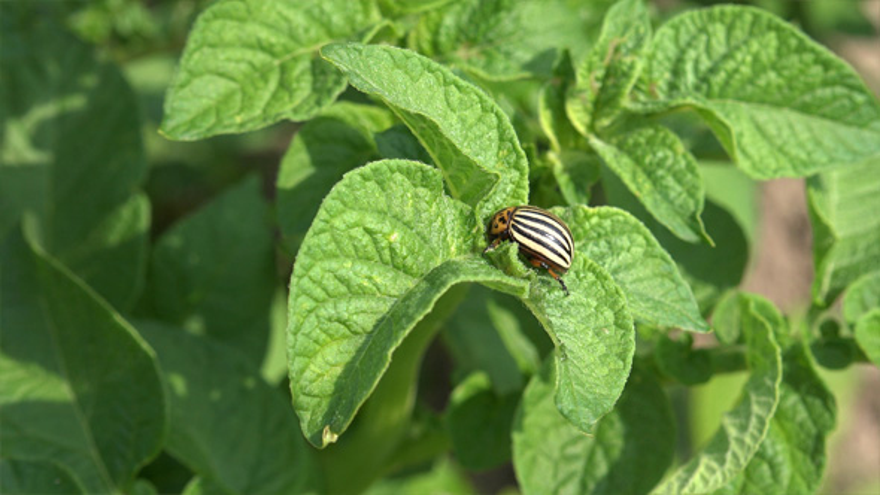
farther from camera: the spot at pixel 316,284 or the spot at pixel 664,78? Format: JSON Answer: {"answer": "spot at pixel 664,78"}
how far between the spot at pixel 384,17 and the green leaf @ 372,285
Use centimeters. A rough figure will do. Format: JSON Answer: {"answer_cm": 5}
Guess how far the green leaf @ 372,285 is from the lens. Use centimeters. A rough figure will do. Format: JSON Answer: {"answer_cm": 17}
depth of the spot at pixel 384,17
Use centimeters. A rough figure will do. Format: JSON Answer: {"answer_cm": 21}
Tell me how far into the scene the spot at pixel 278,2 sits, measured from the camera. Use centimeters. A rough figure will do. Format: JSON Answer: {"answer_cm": 20}
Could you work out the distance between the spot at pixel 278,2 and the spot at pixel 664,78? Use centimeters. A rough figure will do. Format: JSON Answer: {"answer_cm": 5}
